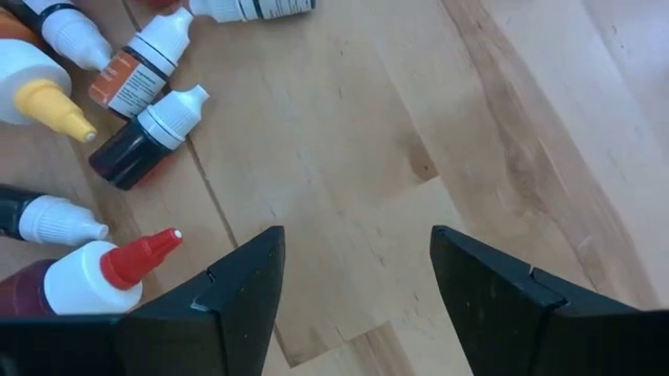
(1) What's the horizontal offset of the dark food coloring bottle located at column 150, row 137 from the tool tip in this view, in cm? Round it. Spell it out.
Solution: eight centimetres to the left
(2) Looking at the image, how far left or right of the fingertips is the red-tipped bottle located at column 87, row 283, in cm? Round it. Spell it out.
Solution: nine centimetres to the left
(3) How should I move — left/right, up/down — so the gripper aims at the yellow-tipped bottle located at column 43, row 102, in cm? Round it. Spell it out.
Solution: eleven centimetres to the left, four centimetres up
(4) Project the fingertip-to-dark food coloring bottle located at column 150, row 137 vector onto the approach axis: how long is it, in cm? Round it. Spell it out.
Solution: three centimetres
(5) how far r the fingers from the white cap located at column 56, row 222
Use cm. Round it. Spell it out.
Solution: eleven centimetres
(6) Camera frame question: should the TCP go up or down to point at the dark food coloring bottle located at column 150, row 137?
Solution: up
